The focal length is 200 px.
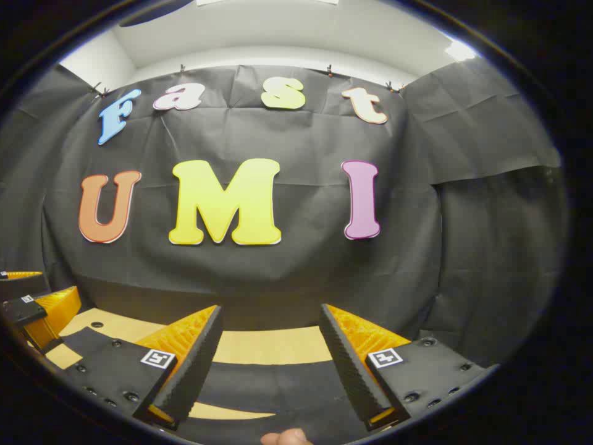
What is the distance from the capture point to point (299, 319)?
66.2 cm

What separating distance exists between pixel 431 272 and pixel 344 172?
67.2 cm

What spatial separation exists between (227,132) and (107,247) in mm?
635

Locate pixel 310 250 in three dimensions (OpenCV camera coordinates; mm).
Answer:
(48, 107, 661)

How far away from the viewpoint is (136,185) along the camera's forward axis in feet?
1.651

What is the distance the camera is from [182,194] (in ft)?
1.865

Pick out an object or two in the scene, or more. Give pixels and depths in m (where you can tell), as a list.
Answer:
- table (270, 346): 0.529 m
- jeans (276, 389)

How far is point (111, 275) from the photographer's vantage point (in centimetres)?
41.8

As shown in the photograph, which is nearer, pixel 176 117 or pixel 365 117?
pixel 176 117

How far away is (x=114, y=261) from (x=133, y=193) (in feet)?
0.910

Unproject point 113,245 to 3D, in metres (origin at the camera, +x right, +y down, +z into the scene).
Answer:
(-0.598, 0.084, 0.439)

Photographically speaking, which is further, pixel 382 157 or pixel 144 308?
pixel 382 157

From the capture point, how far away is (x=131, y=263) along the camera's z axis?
1.541 ft

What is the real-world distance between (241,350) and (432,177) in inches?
45.97

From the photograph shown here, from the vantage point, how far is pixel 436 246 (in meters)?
0.778

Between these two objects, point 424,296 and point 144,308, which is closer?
point 144,308

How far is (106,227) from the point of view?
43.1 centimetres

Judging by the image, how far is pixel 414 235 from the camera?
2.573 ft
